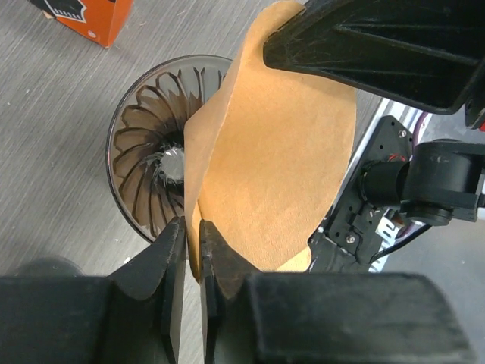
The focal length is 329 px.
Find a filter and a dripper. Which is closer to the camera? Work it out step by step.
Filter: pixel (276, 152), depth ≈ 16.5 cm
Dripper: pixel (141, 160), depth ≈ 19.6 cm
Comparison: 16.5 < 19.6
Answer: filter
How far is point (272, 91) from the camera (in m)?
0.157
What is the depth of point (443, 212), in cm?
33.9
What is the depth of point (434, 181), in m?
0.334
